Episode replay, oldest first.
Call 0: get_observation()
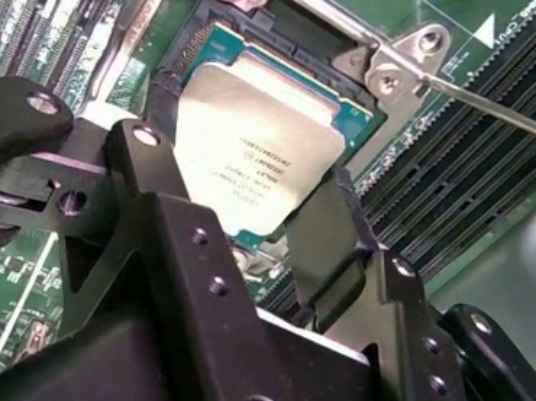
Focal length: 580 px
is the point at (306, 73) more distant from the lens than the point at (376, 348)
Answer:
Yes
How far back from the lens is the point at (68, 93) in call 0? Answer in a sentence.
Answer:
The camera is 14.3 cm from the point at (68, 93) in call 0.
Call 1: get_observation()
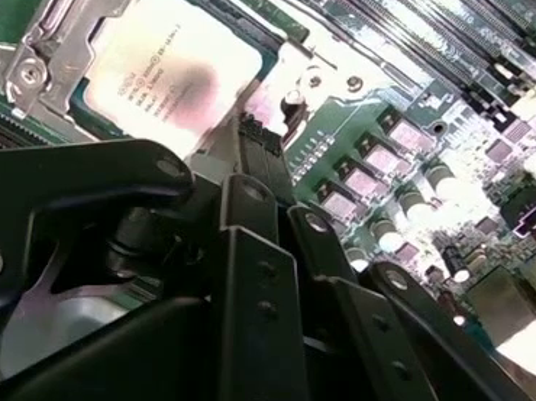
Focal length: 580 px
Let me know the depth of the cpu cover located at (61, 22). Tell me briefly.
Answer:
I'd say 15.4 cm.
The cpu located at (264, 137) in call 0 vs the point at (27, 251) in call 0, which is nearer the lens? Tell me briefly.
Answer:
Should be the cpu located at (264, 137) in call 0.
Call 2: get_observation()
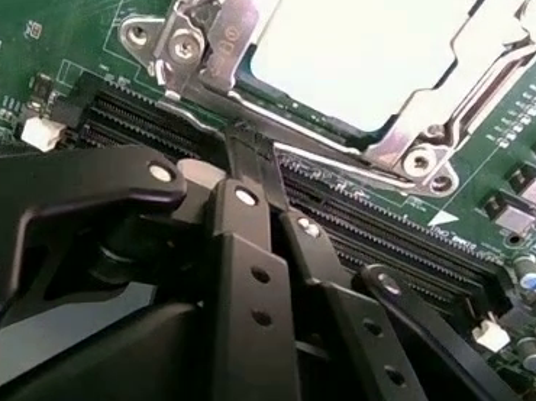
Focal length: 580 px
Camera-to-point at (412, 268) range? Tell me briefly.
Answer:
The camera is 18.4 cm from the point at (412, 268).
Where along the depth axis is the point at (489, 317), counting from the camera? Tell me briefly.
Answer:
Looks like 18.1 cm.
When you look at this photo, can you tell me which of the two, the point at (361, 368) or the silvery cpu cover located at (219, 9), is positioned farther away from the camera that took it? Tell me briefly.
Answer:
Farther: the silvery cpu cover located at (219, 9)
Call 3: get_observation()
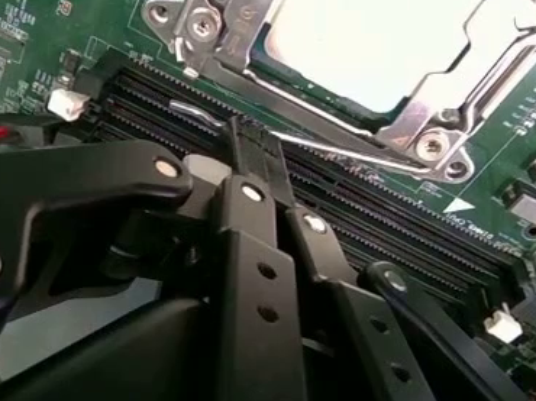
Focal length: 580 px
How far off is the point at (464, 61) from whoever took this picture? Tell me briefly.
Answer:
About 14.7 cm.
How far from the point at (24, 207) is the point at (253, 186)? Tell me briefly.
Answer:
Just about 5.5 cm.
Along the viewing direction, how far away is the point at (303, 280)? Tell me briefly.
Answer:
Somewhere near 11.2 cm.
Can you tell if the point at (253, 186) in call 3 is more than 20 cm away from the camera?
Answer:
No
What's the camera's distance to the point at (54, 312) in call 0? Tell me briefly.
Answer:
Close to 19.4 cm.
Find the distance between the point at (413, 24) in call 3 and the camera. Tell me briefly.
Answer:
Estimated at 14.2 cm.
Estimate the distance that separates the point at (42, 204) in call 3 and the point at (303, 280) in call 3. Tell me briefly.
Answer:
Just about 5.1 cm.
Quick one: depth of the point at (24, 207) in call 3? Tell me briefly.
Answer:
That's 8.2 cm.
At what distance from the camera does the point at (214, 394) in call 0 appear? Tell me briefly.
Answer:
6.2 cm from the camera.
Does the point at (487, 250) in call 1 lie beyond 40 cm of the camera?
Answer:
No
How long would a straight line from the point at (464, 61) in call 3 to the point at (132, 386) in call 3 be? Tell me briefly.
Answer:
They're about 11.5 cm apart.
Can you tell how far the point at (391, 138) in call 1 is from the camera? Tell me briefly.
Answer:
It's 18.1 cm away.
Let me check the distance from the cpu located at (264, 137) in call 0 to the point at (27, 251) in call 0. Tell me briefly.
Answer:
I get 8.9 cm.
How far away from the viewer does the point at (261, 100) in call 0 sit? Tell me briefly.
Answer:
The point at (261, 100) in call 0 sits about 13.8 cm away.
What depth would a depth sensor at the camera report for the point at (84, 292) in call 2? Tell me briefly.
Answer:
About 10.6 cm.
